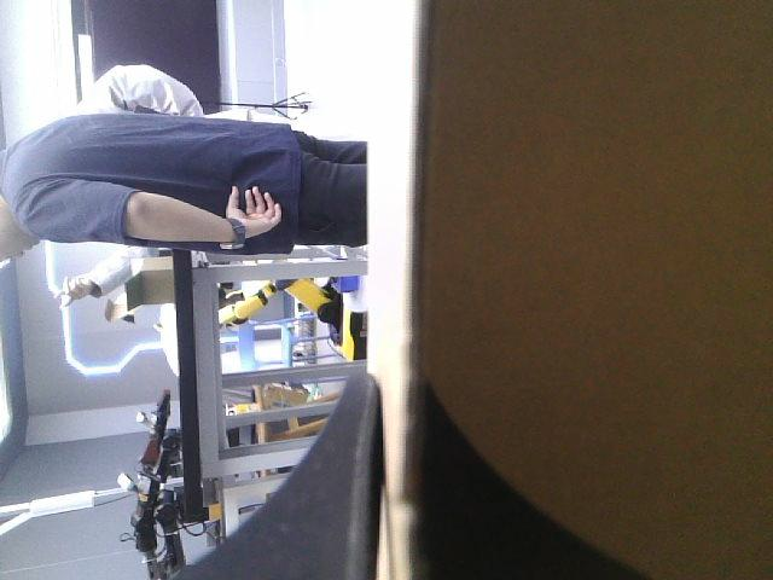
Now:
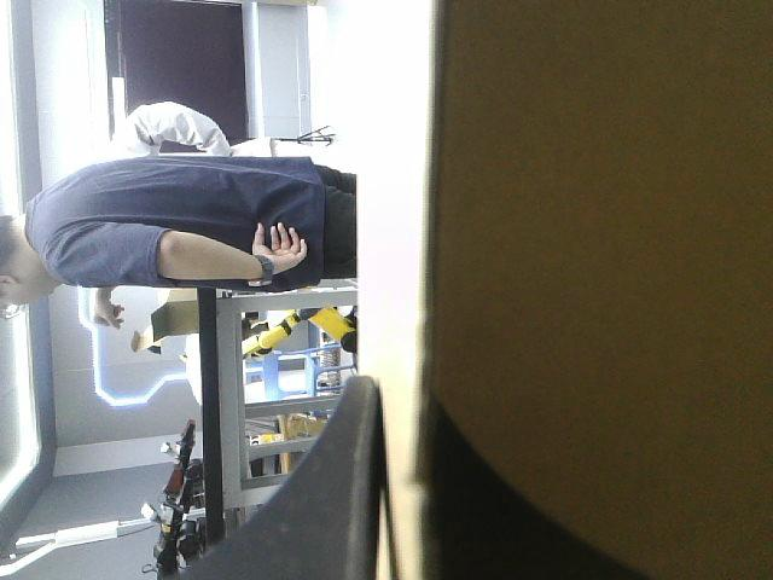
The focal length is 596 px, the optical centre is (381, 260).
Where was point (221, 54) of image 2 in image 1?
[193, 15]
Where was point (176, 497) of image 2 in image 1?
[153, 467]
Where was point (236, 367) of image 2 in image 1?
[213, 339]
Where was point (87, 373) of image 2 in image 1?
[58, 342]
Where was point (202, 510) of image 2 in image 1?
[179, 479]
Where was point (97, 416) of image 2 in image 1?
[69, 385]
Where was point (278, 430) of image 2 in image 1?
[254, 400]
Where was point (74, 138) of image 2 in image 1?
[39, 100]
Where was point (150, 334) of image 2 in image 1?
[124, 302]
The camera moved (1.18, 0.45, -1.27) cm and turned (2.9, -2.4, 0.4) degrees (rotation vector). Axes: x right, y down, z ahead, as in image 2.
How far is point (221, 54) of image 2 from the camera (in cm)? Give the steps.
Match in image 1: (193, 15)
Lens distortion: small
Without the rotation = (193, 15) rotated by (-2.9, 2.4, -0.4) degrees = (222, 53)
Disparity in x = 222 - 221 = 1 px, too small to triangulate
Depth: about 437.3 cm
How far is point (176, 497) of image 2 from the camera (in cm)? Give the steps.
Match in image 1: (153, 467)
Lens distortion: small
Without the rotation = (153, 467) rotated by (-2.9, 2.4, -0.4) degrees = (179, 500)
Disparity in x = 179 - 176 = 3 px, too small to triangulate
Depth: about 191.2 cm
